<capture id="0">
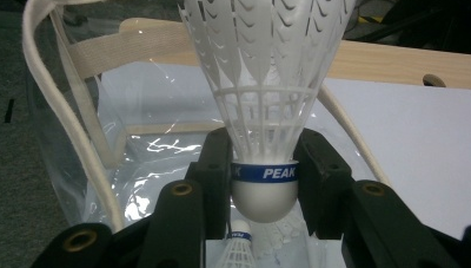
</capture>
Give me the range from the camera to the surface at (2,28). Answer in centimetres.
Roughly 112.6 centimetres.
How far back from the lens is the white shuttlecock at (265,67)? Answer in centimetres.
Roughly 7.5 centimetres.
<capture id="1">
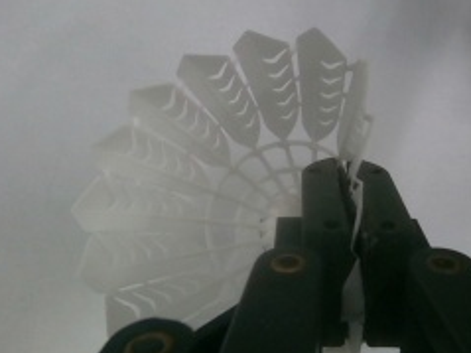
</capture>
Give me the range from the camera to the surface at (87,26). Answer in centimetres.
Roughly 18.5 centimetres.
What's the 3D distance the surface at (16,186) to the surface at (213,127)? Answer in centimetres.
Roughly 7.1 centimetres.
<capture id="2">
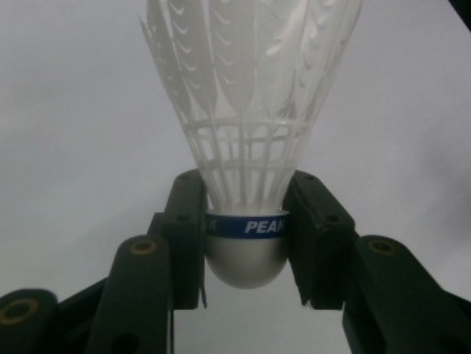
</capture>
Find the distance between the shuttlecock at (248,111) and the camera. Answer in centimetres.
Roughly 7.1 centimetres.
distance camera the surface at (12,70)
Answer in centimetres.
Roughly 20.8 centimetres.
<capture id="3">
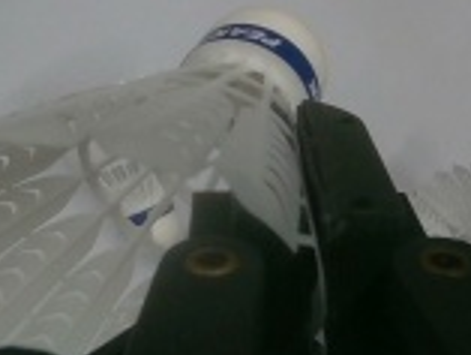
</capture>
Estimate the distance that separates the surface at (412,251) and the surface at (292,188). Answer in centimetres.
Roughly 2.5 centimetres.
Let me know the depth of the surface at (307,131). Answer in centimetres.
Roughly 11.0 centimetres.
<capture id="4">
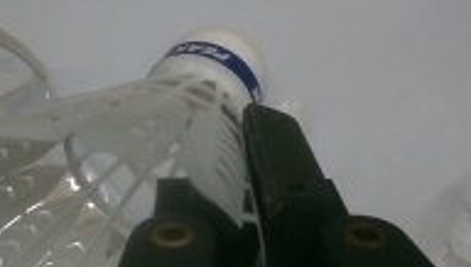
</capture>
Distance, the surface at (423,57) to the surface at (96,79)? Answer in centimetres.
Roughly 27.3 centimetres.
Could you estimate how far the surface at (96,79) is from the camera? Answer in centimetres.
Roughly 37.7 centimetres.
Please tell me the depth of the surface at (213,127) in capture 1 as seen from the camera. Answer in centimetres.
Roughly 15.1 centimetres.
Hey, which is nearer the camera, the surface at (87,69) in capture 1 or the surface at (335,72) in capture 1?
The surface at (335,72) in capture 1.
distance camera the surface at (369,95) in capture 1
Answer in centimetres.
Roughly 21.3 centimetres.
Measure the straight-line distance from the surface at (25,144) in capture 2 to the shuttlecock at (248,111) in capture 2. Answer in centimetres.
Roughly 19.1 centimetres.
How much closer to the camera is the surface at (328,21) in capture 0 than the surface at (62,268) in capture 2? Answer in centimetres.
11.9 centimetres.
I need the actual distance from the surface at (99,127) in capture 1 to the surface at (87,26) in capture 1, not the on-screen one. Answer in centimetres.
Roughly 4.5 centimetres.
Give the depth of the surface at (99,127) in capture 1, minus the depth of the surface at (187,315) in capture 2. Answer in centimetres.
-3.6 centimetres.
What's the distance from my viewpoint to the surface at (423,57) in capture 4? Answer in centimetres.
Roughly 46.4 centimetres.
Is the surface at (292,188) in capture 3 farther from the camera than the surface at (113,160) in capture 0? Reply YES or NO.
NO.
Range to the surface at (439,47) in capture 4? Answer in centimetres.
Roughly 47.3 centimetres.
